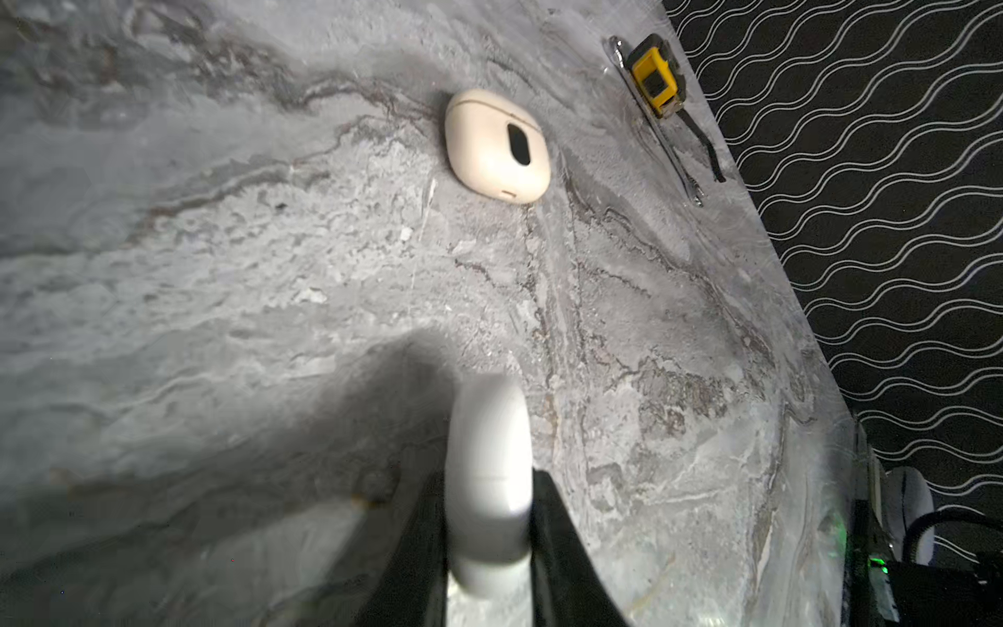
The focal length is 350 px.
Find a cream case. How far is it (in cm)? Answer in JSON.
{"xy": [496, 147], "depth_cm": 14.8}
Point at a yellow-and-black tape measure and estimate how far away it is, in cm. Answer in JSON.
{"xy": [653, 76], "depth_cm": 34.7}
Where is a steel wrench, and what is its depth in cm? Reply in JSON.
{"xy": [657, 124], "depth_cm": 36.7}
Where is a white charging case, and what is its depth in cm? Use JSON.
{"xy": [487, 466], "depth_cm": 7.6}
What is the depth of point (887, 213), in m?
0.477
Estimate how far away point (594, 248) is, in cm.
21.6
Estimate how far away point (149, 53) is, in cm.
9.9
